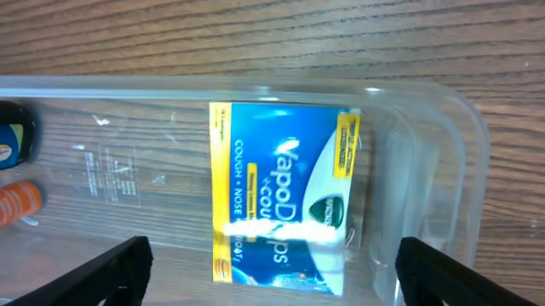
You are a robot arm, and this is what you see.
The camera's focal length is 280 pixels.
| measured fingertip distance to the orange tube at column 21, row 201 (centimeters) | 22.5 |
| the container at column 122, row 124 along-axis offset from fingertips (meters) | 0.118 |
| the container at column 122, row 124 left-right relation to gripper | left |
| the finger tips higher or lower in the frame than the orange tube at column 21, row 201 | lower |
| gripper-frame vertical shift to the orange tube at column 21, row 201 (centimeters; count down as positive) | 5.2 |
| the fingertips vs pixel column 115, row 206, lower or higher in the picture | lower |
